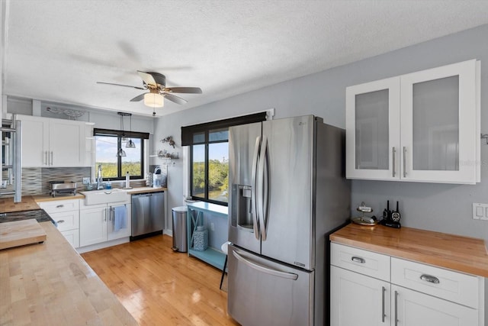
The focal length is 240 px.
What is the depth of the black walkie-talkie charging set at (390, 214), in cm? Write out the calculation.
Endpoints: (388, 200), (388, 226)
Physical size ≈ 22.9 cm
Size in the image = 226 − 200 = 26 px
Distance = focal length × physical size ÷ size in the image = 240 × 22.9 ÷ 26 = 211.4 cm
